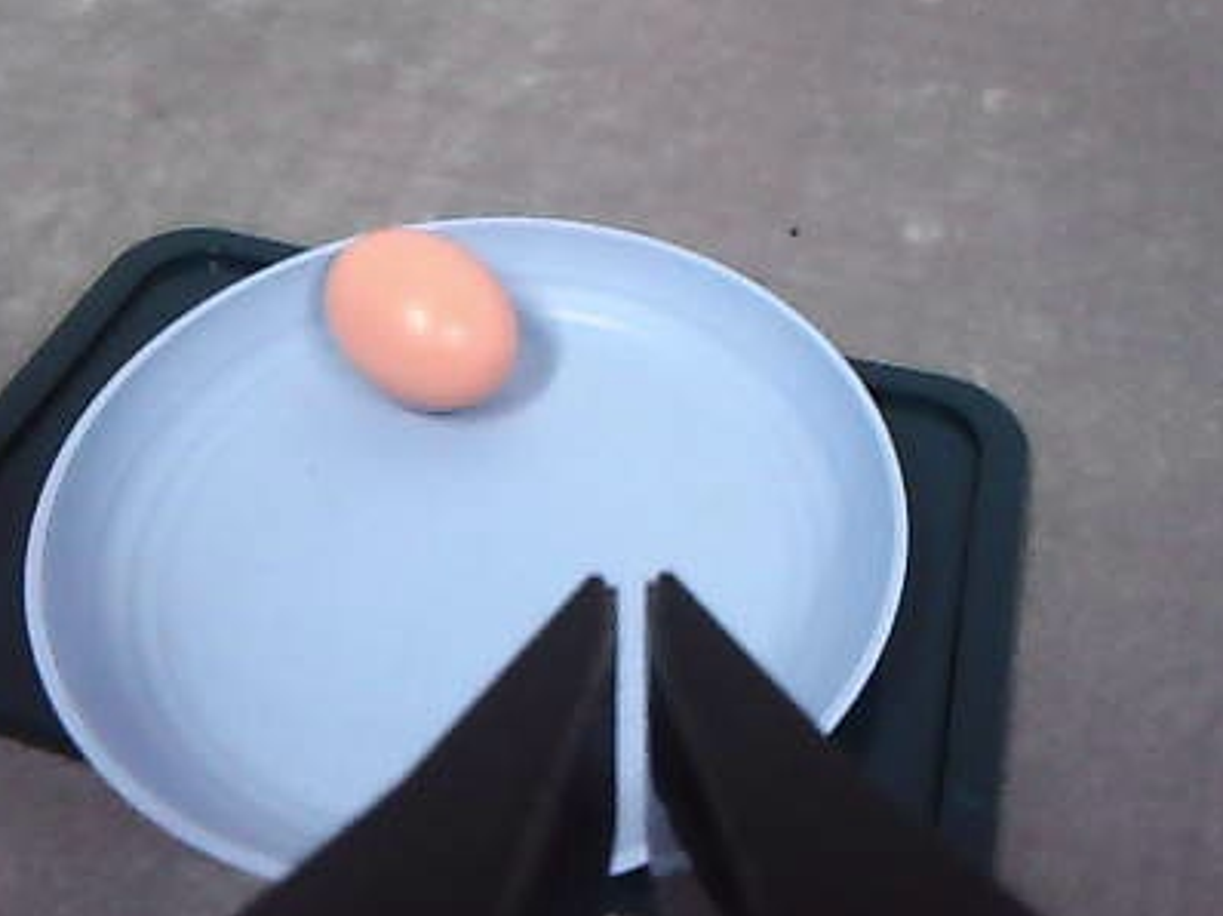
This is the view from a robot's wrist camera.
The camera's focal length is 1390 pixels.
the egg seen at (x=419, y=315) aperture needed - 54 millimeters
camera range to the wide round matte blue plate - 332 millimeters
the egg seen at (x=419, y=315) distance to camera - 349 millimeters
